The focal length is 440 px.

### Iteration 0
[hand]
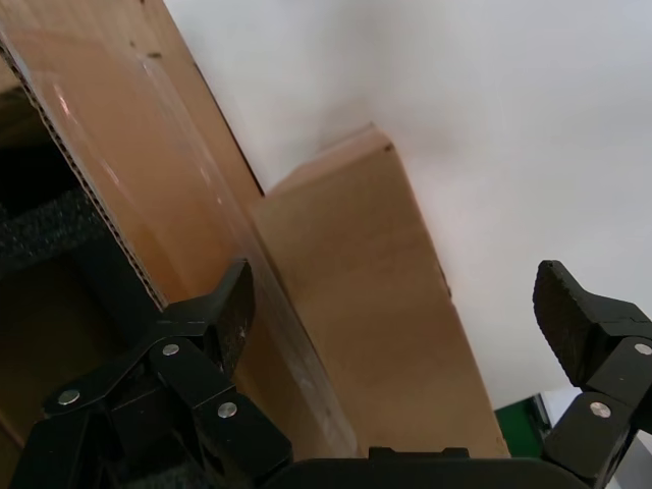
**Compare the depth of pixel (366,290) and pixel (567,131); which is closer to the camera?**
pixel (366,290)


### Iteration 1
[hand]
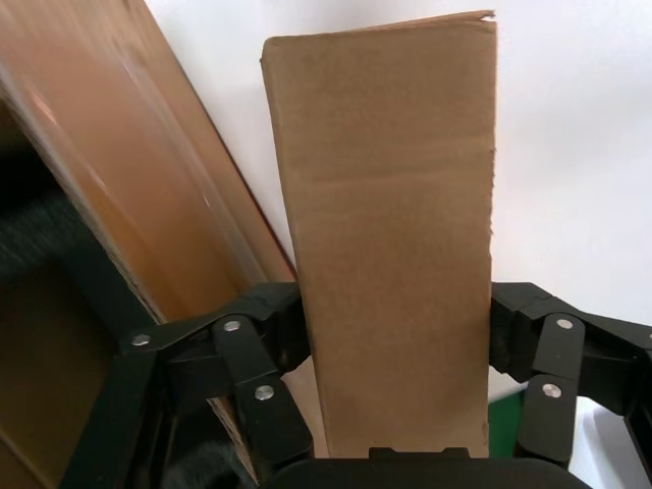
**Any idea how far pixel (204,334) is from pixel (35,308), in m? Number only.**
0.453

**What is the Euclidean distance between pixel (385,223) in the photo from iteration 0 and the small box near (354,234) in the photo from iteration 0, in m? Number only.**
0.011

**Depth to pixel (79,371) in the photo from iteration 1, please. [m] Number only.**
0.503

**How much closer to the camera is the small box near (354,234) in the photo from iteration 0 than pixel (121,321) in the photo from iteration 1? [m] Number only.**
0.366

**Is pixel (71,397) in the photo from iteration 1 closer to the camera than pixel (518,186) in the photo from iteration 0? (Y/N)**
N.

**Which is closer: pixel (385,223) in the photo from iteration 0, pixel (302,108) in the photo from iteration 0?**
pixel (385,223) in the photo from iteration 0

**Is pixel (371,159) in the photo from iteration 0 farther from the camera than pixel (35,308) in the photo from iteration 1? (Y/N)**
N.

